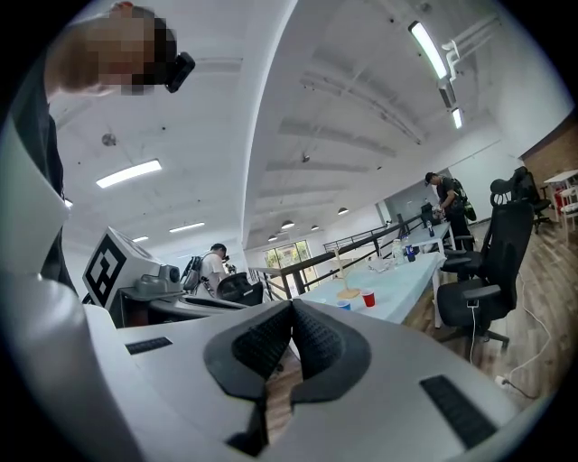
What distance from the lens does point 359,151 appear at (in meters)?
4.145

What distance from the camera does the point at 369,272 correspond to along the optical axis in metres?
1.158

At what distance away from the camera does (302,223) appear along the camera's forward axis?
7.764 metres

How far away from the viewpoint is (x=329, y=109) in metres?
2.289

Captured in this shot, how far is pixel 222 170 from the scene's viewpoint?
10.902 ft

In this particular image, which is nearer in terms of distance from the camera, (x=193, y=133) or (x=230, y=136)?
(x=193, y=133)

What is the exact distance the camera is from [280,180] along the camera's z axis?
464.8 cm

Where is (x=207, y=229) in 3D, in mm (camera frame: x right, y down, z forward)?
(-3871, -148, 5574)

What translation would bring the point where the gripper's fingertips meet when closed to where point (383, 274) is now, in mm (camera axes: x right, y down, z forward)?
(734, 285, 856)

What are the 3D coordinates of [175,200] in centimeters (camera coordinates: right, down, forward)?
(-384.5, -105.5, 360.6)

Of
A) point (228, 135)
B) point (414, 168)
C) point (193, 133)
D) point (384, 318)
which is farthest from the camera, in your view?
point (414, 168)

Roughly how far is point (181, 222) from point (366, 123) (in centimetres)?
714.2

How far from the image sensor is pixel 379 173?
5352mm

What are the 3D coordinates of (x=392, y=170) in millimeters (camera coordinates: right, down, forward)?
(4251, -2662, 4811)

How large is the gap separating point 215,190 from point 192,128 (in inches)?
92.34

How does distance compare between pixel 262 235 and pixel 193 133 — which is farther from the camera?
pixel 262 235

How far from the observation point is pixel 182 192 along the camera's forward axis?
343.1 cm

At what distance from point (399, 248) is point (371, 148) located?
14.586 feet

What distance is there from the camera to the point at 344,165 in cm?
494.1

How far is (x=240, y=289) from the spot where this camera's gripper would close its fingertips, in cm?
94.9

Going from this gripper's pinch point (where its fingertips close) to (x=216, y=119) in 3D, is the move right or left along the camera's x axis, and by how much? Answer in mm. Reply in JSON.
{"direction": "left", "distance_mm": 1420}

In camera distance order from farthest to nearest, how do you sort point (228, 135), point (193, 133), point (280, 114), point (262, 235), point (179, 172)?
point (262, 235)
point (179, 172)
point (228, 135)
point (193, 133)
point (280, 114)

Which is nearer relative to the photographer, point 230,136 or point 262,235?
point 230,136

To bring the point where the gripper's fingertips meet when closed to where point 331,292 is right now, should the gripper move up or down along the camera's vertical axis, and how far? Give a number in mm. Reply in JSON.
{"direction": "down", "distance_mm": 417}

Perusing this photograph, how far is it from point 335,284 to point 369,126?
4.207m

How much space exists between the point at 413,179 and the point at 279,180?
522.8cm

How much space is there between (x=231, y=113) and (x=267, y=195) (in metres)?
3.348
